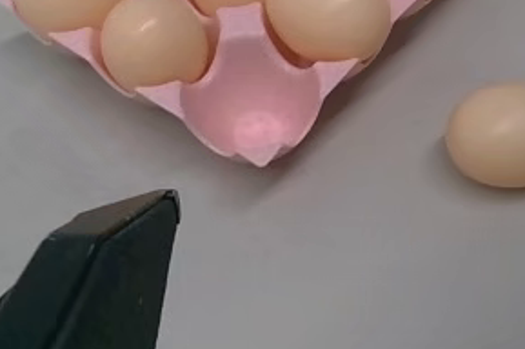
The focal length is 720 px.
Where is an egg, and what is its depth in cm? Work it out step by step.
Location: (515, 135)
Edges: (512, 84), (512, 188)
Apparent size = 188 - 84 = 104 px
Actual size: about 3.7 cm
Depth = focal length * actual size / apparent size = 720 * 3.7 / 104 = 25.6 cm
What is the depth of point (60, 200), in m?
0.25
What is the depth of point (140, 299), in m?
0.09
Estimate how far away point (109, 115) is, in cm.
27.7
